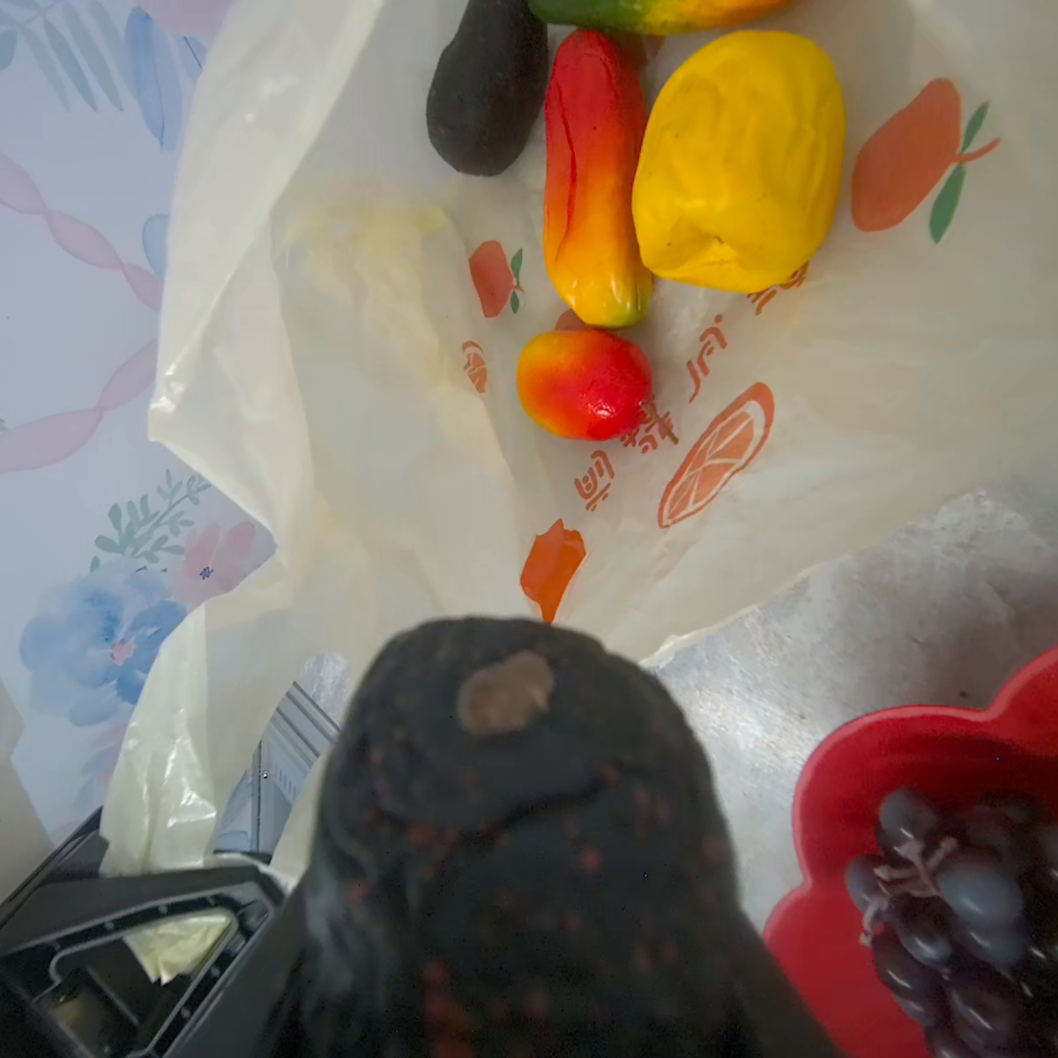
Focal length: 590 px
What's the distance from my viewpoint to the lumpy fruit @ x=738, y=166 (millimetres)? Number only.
194
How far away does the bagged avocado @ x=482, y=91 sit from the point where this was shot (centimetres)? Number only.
29.2
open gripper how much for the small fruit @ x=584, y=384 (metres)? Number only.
0.067
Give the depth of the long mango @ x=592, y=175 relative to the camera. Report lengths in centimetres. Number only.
25.6
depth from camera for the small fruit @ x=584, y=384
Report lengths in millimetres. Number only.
269
